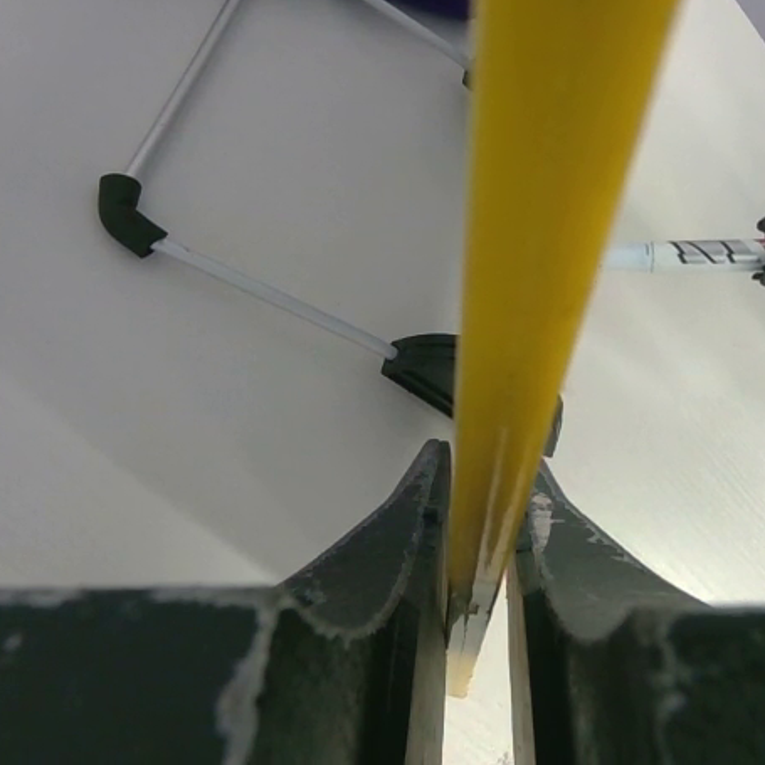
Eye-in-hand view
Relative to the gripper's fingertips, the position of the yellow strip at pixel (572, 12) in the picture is higher.
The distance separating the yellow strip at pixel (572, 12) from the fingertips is 11.7 centimetres.
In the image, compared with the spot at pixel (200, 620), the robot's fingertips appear higher.
